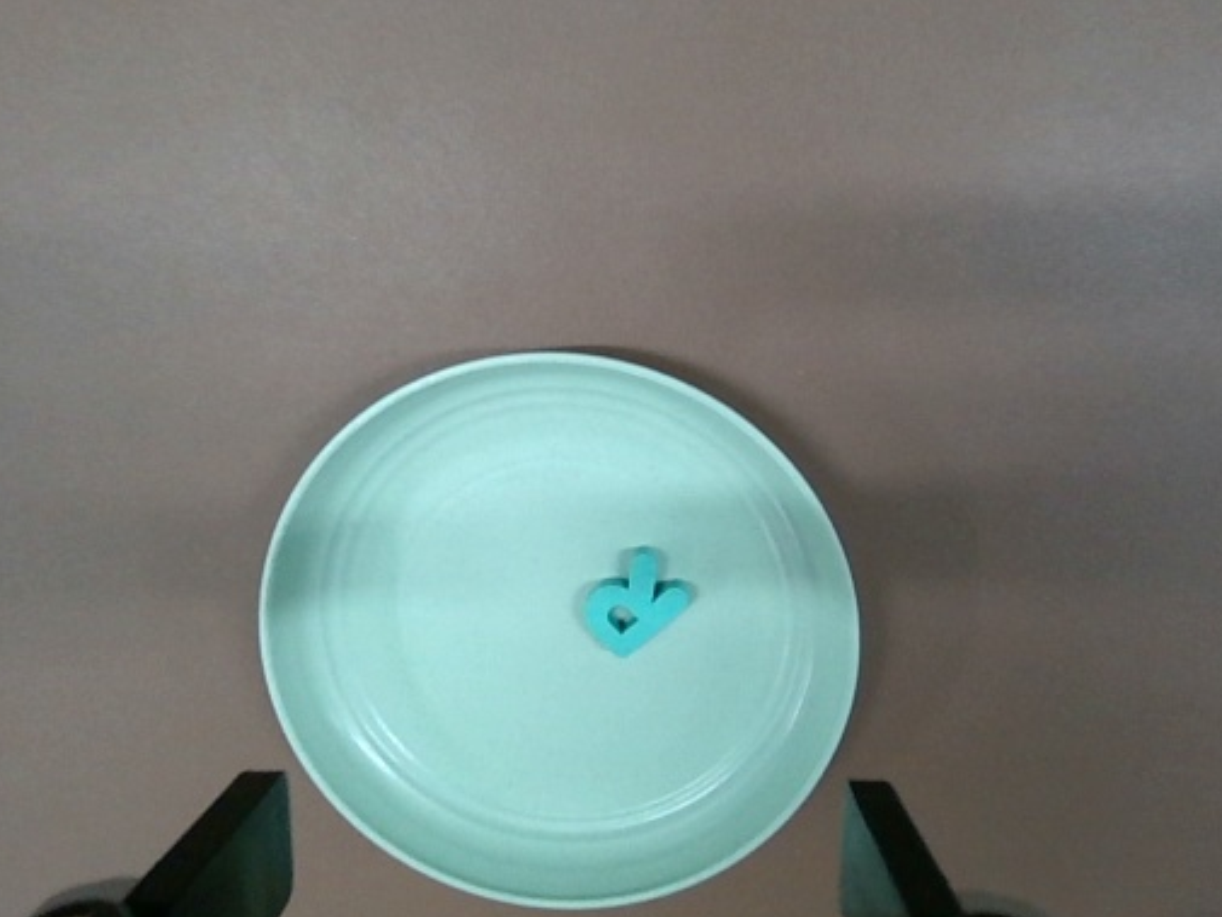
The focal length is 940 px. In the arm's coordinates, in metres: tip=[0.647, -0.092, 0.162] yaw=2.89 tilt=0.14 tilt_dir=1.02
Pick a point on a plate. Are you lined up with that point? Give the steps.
Plate: at (526, 509)
Spot straight below the gripper: (616, 550)
Offset right in the picture ≈ -0.031 m
Offset up in the picture ≈ 0.015 m
Picture right, in the arm's axes = (cos(yaw), sin(yaw)) = (cos(2.89), sin(2.89)) = (-0.969, 0.249)
Picture up, in the arm's axes = (-sin(yaw), cos(yaw)) = (-0.249, -0.969)
Move = offset right × picture right + offset up × picture up = -0.031 × (-0.969, 0.249) + 0.015 × (-0.249, -0.969) = (0.026, -0.022) m
Target = tip + move = (0.647, -0.092) + (0.026, -0.022) = (0.673, -0.114) m
Distance to move = √(0.026² + (-0.022)²) = 0.034 m
Lined up (within 0.02 m)? 0.034 ≥ 0.02, so no
